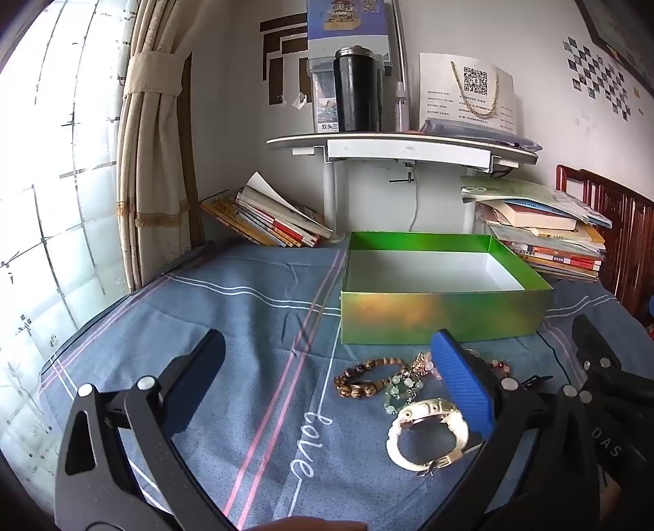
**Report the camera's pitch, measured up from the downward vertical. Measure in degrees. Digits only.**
65

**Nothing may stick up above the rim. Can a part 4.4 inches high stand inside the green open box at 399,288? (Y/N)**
N.

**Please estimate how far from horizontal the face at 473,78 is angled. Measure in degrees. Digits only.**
84

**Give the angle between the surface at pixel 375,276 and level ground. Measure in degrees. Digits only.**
4

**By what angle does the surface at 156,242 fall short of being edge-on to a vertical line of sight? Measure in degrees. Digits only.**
13

